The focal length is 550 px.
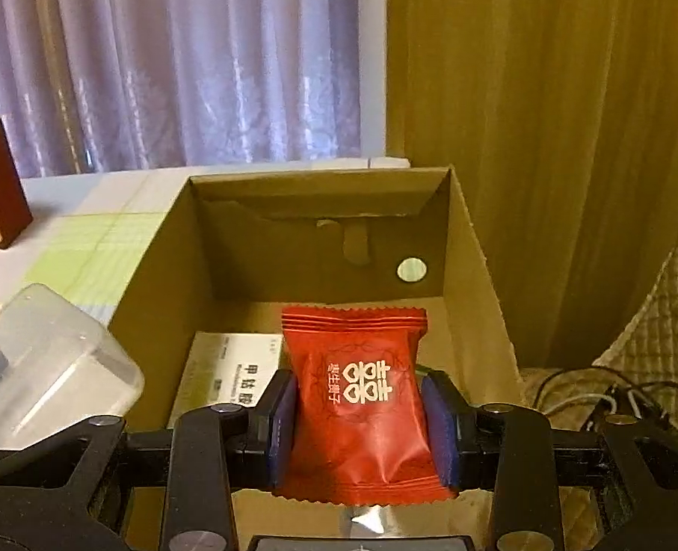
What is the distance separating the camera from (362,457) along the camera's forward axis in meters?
0.13

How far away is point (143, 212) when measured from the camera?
2.105 ft

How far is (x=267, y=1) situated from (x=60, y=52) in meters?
0.61

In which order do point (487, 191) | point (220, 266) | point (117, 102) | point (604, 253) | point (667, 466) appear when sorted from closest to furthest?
1. point (667, 466)
2. point (220, 266)
3. point (487, 191)
4. point (604, 253)
5. point (117, 102)

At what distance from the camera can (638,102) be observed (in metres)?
0.67

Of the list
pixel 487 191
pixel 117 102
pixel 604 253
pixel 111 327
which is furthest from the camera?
pixel 117 102

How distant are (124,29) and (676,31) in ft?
4.45

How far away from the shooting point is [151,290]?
35.2 centimetres

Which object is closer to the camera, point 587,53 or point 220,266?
point 220,266

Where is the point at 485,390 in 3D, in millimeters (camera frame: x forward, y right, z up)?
(311, 84, -67)

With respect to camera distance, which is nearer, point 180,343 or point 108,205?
point 180,343

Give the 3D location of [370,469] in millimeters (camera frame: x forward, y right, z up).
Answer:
(126, 7, -46)

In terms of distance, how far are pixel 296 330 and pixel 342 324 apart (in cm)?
1.3

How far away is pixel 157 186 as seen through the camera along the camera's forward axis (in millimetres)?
691

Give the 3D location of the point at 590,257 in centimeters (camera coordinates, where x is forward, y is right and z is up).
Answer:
(83.2, 40.2, 2.6)

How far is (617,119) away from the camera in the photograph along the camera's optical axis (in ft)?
2.26

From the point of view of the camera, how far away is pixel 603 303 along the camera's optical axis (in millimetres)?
893

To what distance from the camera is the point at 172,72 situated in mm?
1493

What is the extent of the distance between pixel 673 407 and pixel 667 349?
0.282 ft

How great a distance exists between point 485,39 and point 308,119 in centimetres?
99.0

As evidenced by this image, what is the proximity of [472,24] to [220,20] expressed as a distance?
992 millimetres

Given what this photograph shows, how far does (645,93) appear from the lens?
0.66 metres
